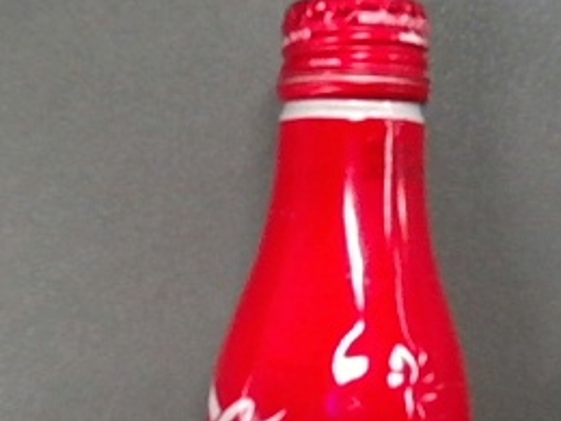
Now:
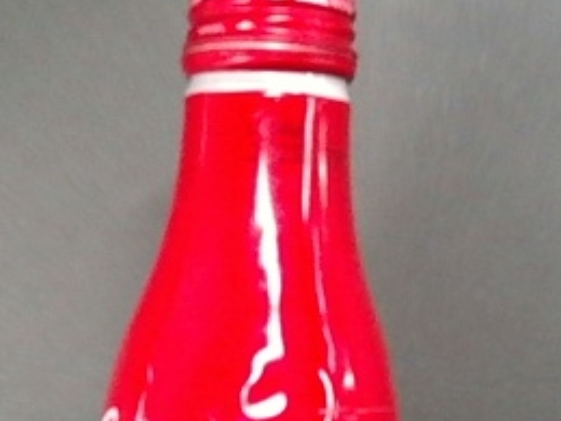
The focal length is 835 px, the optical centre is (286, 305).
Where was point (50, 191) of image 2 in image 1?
[33, 47]
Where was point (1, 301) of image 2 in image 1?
out of view
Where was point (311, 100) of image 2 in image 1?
moved
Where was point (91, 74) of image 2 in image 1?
out of view
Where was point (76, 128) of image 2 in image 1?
out of view
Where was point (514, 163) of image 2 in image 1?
out of view
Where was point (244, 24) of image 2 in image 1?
moved
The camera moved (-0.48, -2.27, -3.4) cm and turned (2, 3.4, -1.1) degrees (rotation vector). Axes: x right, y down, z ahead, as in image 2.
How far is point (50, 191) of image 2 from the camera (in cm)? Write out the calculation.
Match in image 1: (33, 47)
Lens distortion: small
Corrected for the turn = (33, 47) rotated by (-2, -3.4, 1.1) degrees = (-14, 69)
Shift in y = 69 − 191 = -122 px
Pixels from centre = 69 − 305 = -236 px
Depth = (focal length × move down − pixels from centre × move ahead) ÷ shift = (835 × (-2.27) − (-236) × (-3.4)) ÷ (-122) = (-1895.45 − 802.4) ÷ (-122) = -2697.85 ÷ (-122) = 22.1 cm
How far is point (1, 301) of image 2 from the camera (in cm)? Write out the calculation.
Match in image 1: out of view, so can't triangulate
Depth by eye ≈ 22.0 cm
